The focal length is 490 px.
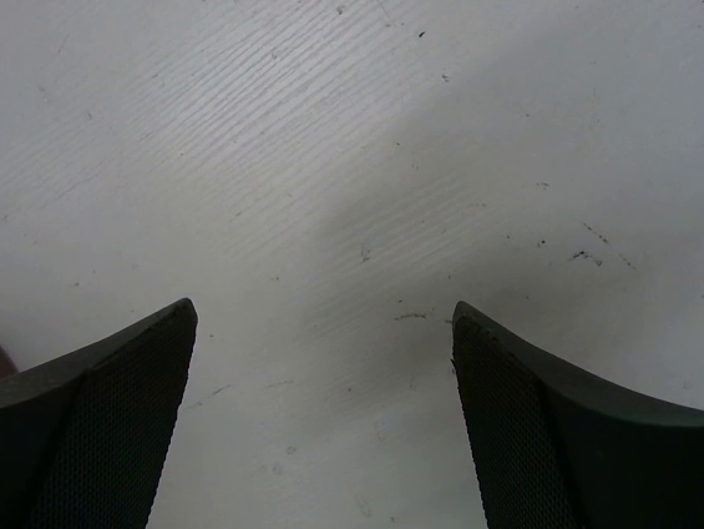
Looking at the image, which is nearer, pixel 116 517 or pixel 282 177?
pixel 116 517

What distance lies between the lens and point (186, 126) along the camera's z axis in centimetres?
23.7

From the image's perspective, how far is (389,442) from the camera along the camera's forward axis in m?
0.262

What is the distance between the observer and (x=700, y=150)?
0.213 meters

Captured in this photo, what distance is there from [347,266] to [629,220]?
13.2cm

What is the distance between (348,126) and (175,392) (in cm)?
14.6

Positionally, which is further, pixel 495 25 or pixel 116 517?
pixel 495 25

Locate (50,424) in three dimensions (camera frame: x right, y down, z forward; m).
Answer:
(-0.048, 0.025, 0.076)

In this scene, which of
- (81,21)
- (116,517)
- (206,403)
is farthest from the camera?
(206,403)

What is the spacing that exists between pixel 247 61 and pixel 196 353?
0.152 meters

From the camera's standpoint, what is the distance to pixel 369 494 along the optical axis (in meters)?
0.270

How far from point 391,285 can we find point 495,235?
0.055 m

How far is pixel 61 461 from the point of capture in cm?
7.9

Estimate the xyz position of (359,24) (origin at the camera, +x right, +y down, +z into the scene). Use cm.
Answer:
(0.3, -10.8, 21.8)

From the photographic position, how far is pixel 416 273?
9.43 inches

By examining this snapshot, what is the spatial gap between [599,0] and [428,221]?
11.7 centimetres

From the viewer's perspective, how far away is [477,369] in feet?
0.393

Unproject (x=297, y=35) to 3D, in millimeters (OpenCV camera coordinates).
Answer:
(-25, -105, 222)

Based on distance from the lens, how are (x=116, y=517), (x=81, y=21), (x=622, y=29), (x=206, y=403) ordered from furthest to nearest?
(x=206, y=403) → (x=81, y=21) → (x=622, y=29) → (x=116, y=517)

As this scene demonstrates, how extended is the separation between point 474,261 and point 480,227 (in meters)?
0.016

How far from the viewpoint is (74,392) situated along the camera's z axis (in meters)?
0.083

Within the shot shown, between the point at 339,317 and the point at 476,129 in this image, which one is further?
the point at 339,317

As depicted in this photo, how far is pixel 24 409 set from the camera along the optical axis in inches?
2.77
